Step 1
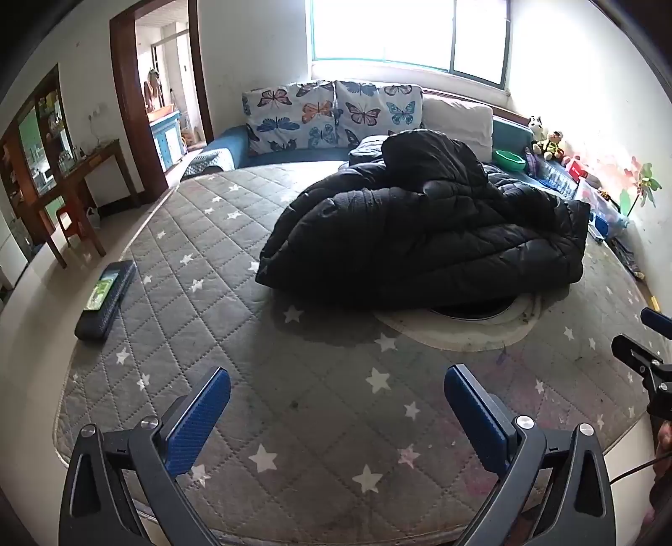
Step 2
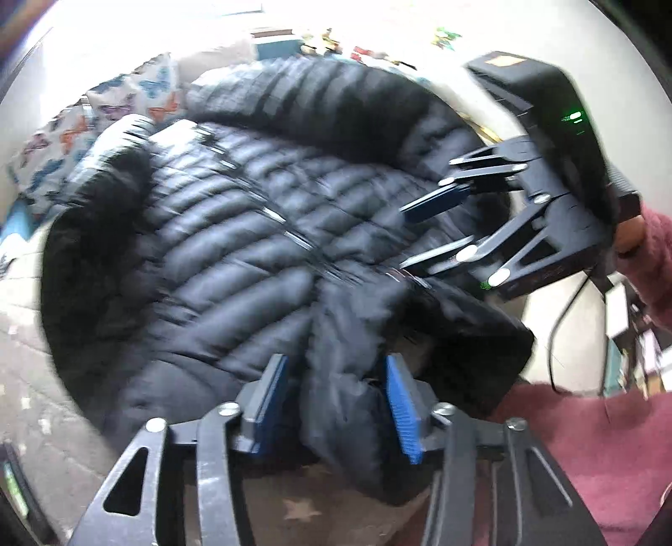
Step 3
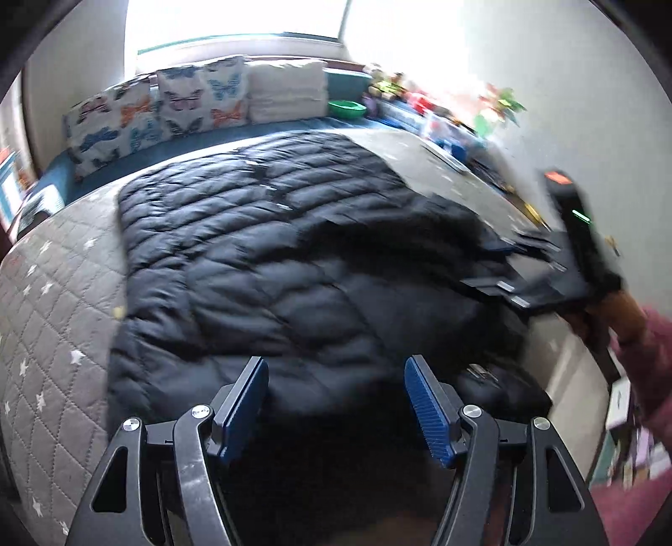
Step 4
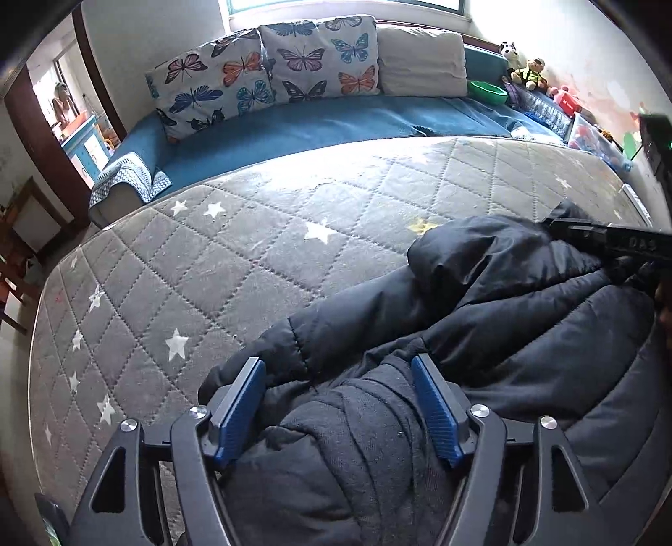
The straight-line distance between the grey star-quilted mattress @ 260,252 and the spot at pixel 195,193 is 14 cm.
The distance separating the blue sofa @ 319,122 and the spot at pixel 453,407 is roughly 132 cm.
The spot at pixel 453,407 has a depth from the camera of 7 cm.
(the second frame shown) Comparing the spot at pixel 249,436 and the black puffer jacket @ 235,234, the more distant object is the black puffer jacket @ 235,234.
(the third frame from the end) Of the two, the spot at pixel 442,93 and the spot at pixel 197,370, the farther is the spot at pixel 442,93.
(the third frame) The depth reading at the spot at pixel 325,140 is 46 cm.
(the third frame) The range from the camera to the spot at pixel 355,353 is 18 cm.
